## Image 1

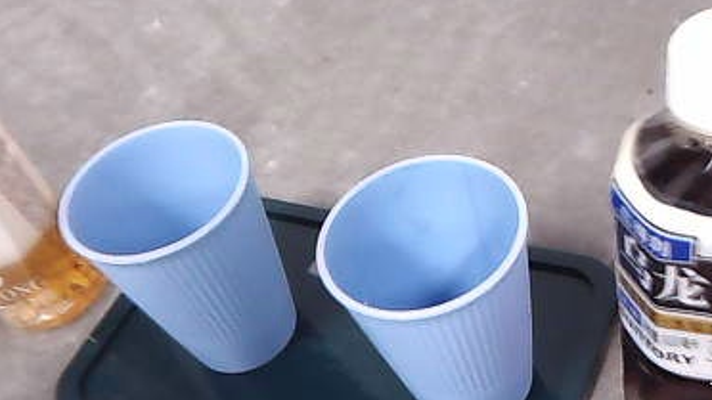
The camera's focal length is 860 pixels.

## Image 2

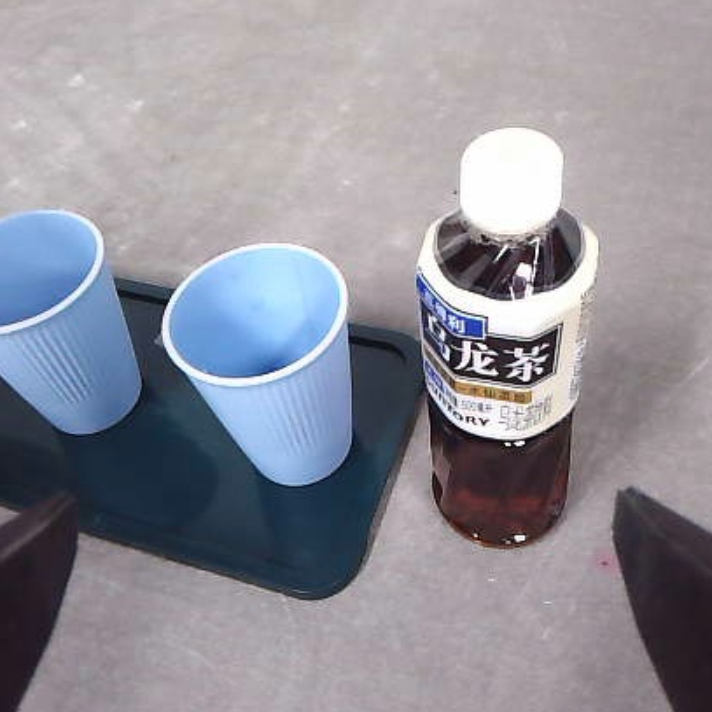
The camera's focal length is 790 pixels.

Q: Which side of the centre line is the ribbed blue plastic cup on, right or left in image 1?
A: left
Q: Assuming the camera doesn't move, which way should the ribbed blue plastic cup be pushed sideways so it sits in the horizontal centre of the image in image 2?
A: right
